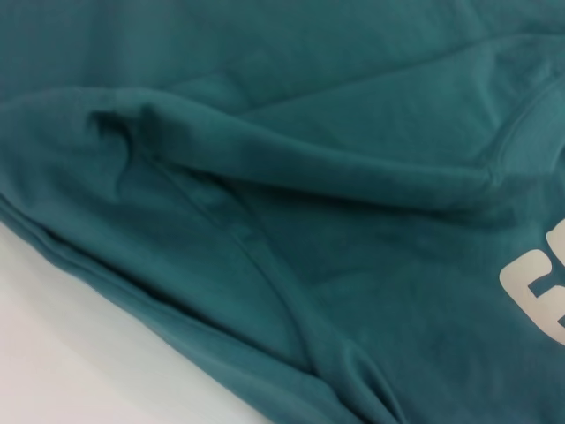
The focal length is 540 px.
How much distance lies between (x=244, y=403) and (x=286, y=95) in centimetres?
14.4

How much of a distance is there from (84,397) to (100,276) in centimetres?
4.4

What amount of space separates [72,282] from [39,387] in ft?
0.129

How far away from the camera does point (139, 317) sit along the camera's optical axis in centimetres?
20.7

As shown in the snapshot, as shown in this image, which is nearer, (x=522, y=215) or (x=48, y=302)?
(x=48, y=302)

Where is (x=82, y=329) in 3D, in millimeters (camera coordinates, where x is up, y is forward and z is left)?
(-43, 202, 72)

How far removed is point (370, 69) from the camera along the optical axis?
28.5 cm

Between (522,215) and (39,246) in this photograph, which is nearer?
(39,246)

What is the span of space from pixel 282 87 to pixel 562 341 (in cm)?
17.7

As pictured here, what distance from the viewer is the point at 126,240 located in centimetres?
21.4

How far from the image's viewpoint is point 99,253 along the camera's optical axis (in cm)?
21.1

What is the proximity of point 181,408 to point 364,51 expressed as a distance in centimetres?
19.9

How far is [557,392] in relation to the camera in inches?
9.37

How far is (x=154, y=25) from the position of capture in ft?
0.859

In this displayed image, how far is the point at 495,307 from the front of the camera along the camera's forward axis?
9.74 inches

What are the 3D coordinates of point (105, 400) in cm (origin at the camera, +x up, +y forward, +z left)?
(-6.6, 19.4, 6.1)

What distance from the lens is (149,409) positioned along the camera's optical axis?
19.7 centimetres

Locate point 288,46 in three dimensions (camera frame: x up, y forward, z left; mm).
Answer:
(86, 277, -6)

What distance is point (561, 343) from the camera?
0.813ft

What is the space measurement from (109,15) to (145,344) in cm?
15.6

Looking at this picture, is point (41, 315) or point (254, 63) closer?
point (41, 315)
